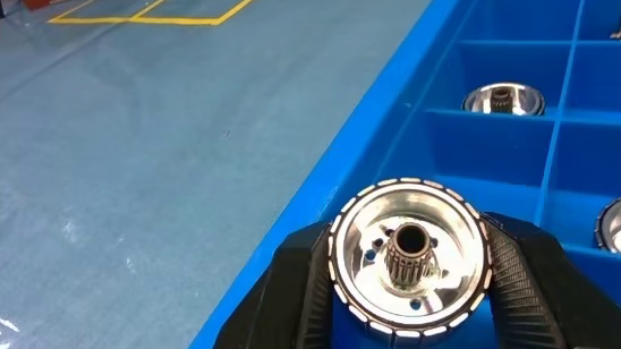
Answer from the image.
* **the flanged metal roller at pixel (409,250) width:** 3.5 centimeters
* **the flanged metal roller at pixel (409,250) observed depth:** 9.5 centimeters
